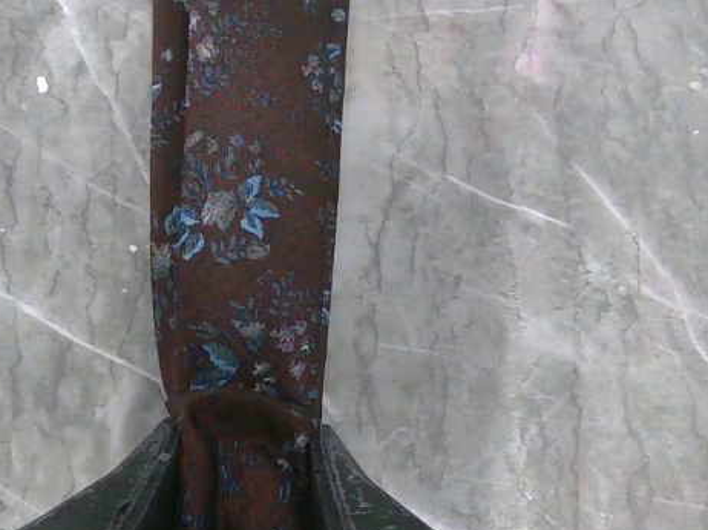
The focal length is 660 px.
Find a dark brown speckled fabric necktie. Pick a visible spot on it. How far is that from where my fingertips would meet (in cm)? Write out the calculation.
Where the fingertips would meet: pixel (253, 437), depth ≈ 14.9 cm
Dark brown speckled fabric necktie: pixel (247, 45), depth ≈ 15.1 cm
Ahead = object depth - fingertip depth = 15.1 - 14.9 = 0.2 cm
Right of the fingertips ≈ -0.1 cm
Down from the fingertips ≈ -9.0 cm
Distance = √(ahead² + right² + down²) = √(0.2² + (-0.1)² + (-9.0)²) = 9.0 cm
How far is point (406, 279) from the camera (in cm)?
15.7
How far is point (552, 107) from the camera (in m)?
0.159
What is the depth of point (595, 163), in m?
0.158
